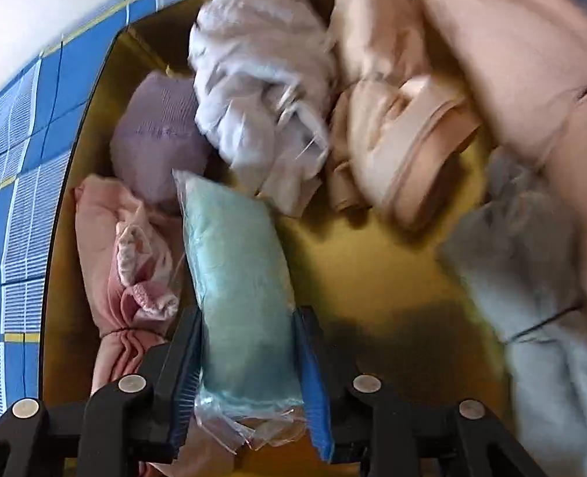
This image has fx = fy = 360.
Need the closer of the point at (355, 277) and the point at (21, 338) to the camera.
The point at (355, 277) is closer.
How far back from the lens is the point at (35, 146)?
It's roughly 26.5 centimetres from the lens.
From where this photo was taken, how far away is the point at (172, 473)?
That's 12.6 centimetres.
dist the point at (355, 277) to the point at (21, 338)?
Approximately 25.0 centimetres.
